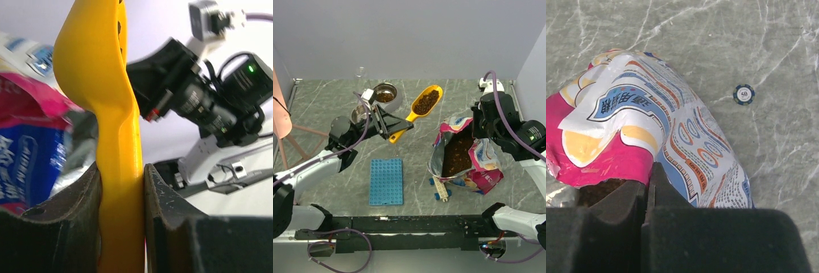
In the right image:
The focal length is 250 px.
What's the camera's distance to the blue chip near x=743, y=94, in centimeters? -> 46.3 centimeters
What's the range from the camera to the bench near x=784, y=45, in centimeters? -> 46.8 centimeters
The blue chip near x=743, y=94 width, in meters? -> 0.039 meters
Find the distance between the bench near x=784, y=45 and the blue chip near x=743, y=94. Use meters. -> 0.124 meters
